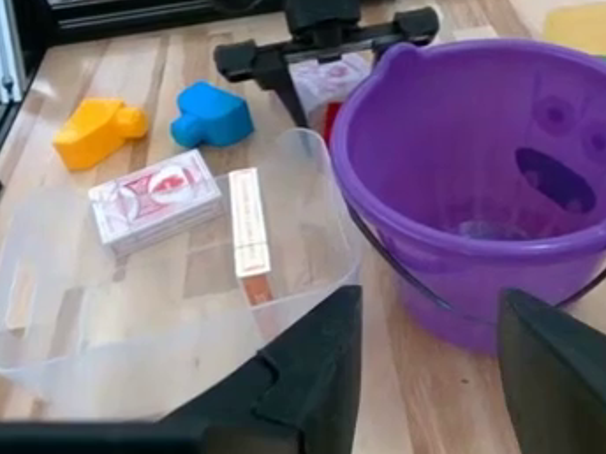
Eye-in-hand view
Prompt: To put the red-and-white card pack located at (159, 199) at the image centre by turning the camera, should the camera turn right or left?
Response: left

Prompt: Is a right pan the correct fix for the red-and-white card pack being off-centre?
Response: no

